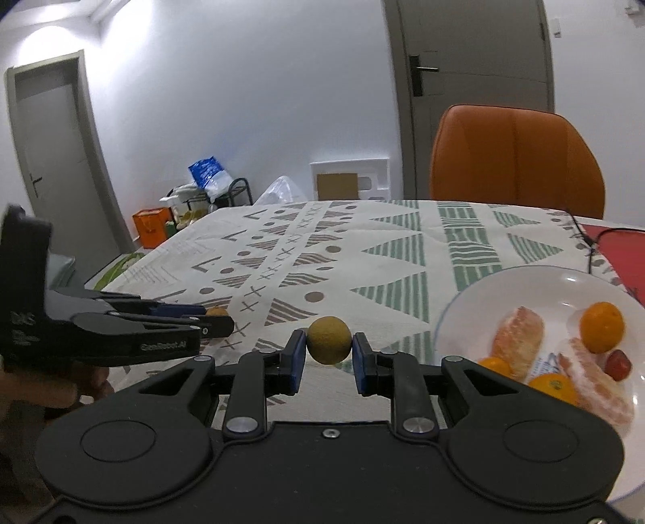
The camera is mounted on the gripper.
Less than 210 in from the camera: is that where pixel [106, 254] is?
yep

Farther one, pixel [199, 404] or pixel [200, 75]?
pixel [200, 75]

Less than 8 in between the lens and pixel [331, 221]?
nope

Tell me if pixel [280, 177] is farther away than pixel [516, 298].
yep

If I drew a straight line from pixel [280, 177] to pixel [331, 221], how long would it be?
58.8 in

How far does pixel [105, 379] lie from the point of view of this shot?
6.0 in

